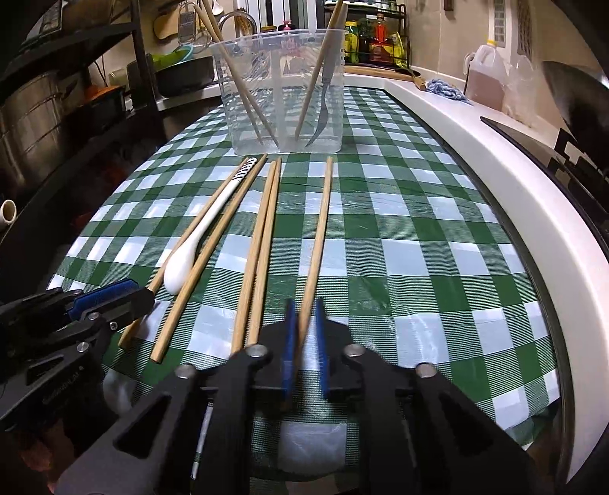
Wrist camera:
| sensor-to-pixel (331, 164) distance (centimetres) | 24 |
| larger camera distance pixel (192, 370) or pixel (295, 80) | pixel (295, 80) |
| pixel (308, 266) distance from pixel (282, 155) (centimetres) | 17 |
